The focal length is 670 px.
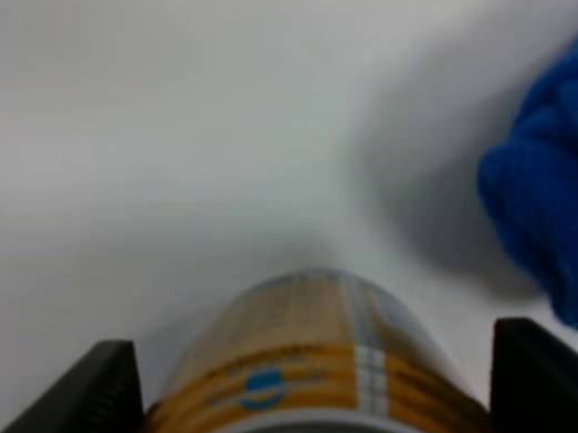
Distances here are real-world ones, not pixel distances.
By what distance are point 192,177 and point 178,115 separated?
0.052ft

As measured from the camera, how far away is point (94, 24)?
0.165 meters

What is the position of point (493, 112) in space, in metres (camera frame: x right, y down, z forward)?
(0.050, -0.026, 0.164)

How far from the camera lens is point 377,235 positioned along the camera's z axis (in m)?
0.167

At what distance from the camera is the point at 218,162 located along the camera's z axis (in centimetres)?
16.7

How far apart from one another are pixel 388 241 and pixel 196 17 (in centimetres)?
7.3

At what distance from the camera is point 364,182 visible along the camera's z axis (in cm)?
16.6

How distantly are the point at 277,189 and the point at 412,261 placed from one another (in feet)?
0.125

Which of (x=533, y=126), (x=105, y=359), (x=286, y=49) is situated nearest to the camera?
(x=105, y=359)

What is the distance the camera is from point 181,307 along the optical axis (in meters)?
0.170

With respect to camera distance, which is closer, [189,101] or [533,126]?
[533,126]

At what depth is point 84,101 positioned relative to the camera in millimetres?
167

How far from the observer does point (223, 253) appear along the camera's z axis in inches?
6.63

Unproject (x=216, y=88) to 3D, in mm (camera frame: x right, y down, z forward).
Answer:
(-18, -32, 166)

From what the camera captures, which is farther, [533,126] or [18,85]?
[18,85]

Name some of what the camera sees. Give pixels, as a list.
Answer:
- can (312, 377)

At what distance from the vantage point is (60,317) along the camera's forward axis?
171 mm
